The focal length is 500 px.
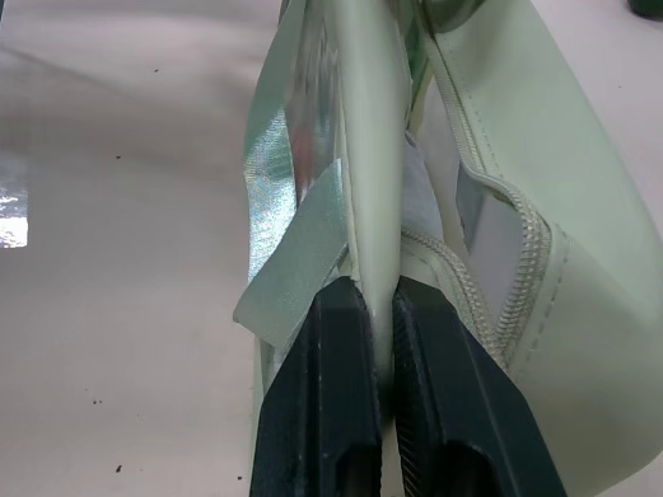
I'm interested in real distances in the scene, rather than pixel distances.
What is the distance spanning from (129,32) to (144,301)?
0.25m

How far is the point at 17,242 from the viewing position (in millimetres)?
246

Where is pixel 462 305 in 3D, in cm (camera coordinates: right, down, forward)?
(2.6, 1.1, 9.9)

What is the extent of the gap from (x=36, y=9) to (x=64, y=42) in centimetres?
5.5

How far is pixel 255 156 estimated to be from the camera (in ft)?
0.72

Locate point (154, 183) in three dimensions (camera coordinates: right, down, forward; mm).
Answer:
(-101, -37, 284)

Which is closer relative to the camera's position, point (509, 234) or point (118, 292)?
point (509, 234)

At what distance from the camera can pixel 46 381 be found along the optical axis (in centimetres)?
20.6

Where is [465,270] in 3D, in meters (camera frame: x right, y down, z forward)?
(0.028, 0.005, 0.107)

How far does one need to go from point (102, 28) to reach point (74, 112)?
0.11 meters

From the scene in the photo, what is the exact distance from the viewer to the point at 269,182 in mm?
207

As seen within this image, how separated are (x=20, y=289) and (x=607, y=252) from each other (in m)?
0.24

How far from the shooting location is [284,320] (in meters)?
0.14

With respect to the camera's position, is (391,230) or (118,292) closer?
(391,230)

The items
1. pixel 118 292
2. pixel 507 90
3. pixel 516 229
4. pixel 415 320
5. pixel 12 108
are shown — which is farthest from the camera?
pixel 12 108

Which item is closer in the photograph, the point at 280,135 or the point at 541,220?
the point at 541,220

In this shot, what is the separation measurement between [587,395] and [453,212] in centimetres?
5.4

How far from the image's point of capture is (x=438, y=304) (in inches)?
3.16

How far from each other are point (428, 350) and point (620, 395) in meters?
0.05

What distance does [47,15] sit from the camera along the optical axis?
37.8cm

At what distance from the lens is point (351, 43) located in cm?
12.0

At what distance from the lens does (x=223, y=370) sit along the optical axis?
221 millimetres

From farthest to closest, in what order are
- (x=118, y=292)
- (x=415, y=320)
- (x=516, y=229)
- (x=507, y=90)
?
(x=118, y=292) > (x=507, y=90) > (x=516, y=229) > (x=415, y=320)
